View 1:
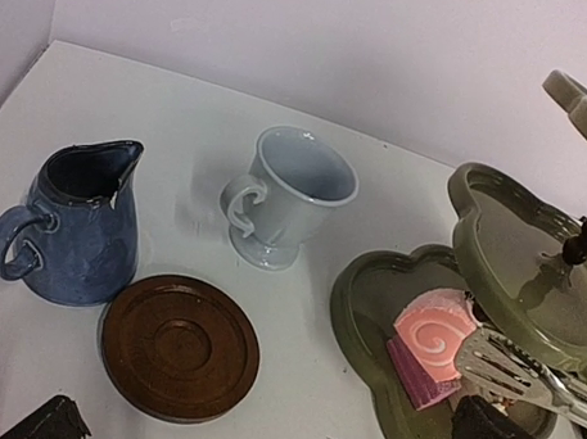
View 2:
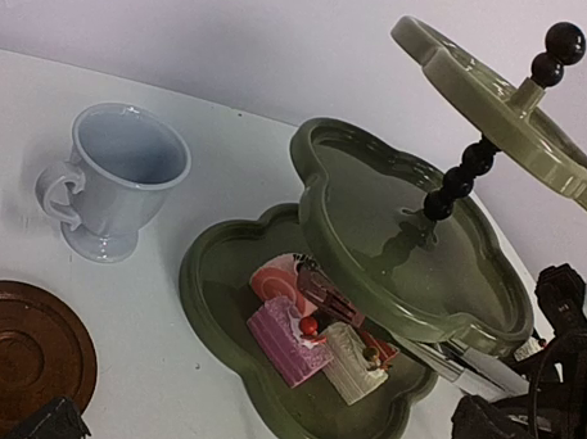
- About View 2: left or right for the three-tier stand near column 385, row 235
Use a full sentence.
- Relative to my fingers, the three-tier stand near column 385, row 235 is on my right.
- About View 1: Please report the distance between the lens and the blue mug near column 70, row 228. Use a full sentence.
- In camera coordinates, the blue mug near column 70, row 228 has a depth of 23.9 cm.
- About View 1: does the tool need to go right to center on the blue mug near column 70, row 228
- No.
